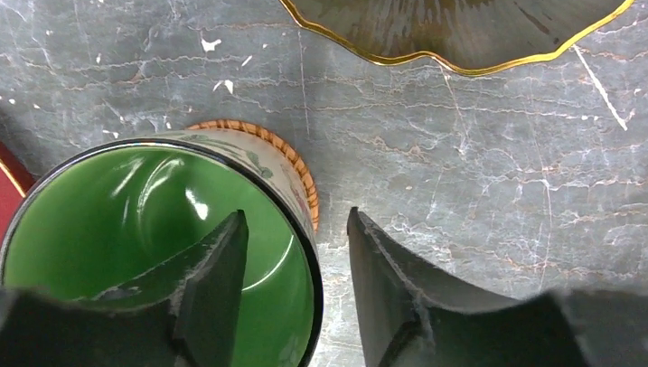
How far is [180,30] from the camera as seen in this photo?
21.4cm

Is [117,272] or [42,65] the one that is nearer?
[117,272]

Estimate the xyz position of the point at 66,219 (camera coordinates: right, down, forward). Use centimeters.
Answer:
(-9.0, 1.3, 13.1)

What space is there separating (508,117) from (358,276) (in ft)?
0.532

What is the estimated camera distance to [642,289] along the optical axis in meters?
0.267

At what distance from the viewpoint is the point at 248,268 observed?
0.206m

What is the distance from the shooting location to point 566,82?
240mm

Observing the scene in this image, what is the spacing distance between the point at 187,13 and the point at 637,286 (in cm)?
32.8

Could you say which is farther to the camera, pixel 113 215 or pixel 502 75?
pixel 502 75

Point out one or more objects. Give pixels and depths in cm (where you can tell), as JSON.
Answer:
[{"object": "green-lined mug", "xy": [146, 229], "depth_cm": 18.2}, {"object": "three-tier stand", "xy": [463, 21], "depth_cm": 19.7}, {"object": "woven coaster", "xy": [286, 155]}]

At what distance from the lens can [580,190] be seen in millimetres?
252

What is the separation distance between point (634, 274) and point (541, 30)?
17.6cm

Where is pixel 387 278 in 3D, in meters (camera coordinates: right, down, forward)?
(0.014, 0.021, 0.088)

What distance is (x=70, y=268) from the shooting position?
0.135 m

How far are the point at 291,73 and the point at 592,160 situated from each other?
0.632 ft

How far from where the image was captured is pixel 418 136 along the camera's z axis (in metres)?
0.236

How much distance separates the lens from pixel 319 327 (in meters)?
0.121

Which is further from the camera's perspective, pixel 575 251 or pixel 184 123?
pixel 575 251
